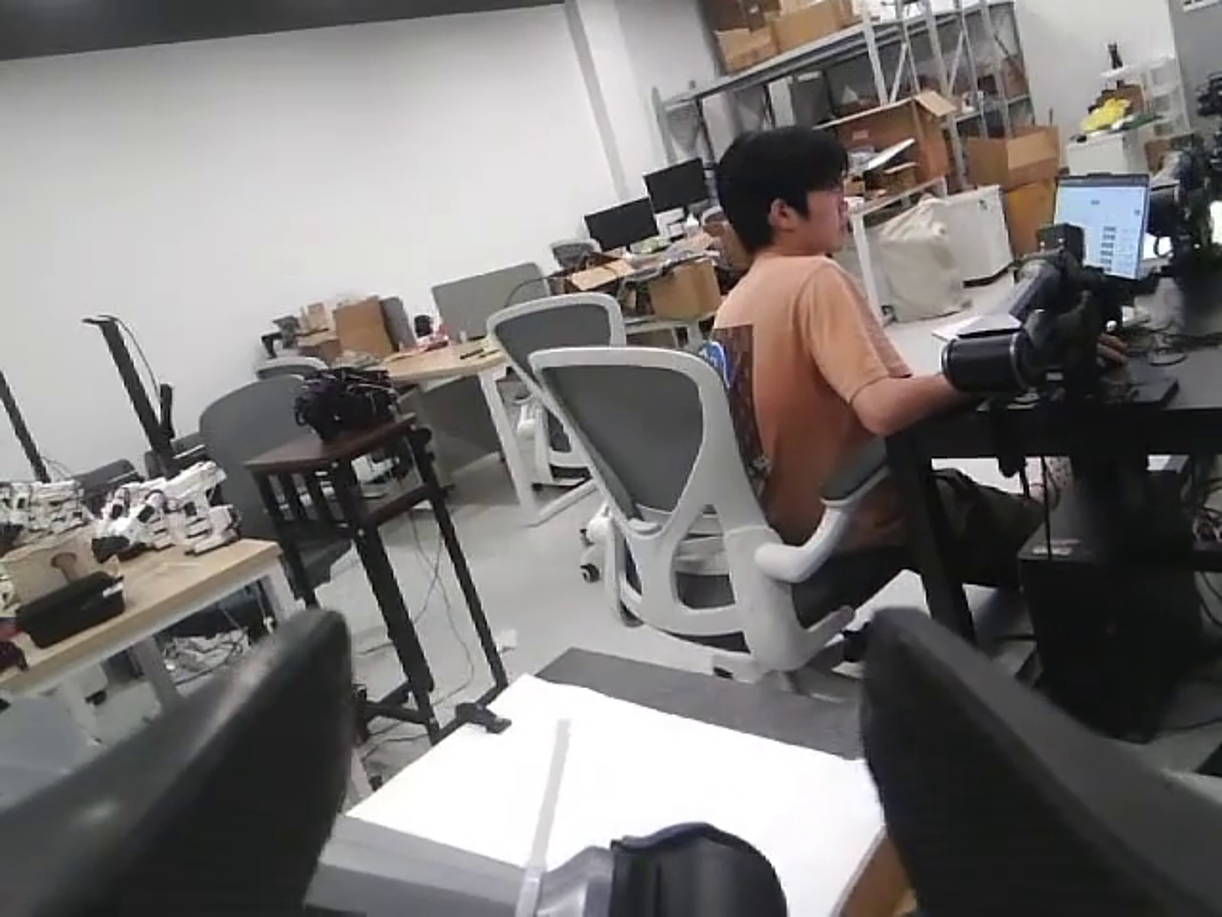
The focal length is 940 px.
How long is the box at (1020,161) in actual size?
A) 1.14 m
B) 0.52 m
=> B)
How far off is the box at (1020,161) from whoever took this picture?
A) 16.04 m
B) 27.08 m
C) 9.50 m
D) 5.63 m
=> D)
Looking at the sleeve, how wide is it?
A) 0.12 m
B) 0.18 m
=> A)
Would you mind estimating how wide the box at (1020,161) is?
A) 0.29 m
B) 0.15 m
C) 0.08 m
=> A)
What's the distance to the sleeve from the camera position?
A) 6.63 m
B) 2.51 m
C) 1.55 m
D) 4.08 m
=> C)
Compute the norm of the vector from the sleeve at (846,342) to the box at (1020,161).
A) 4.77 m
B) 3.27 m
=> A)
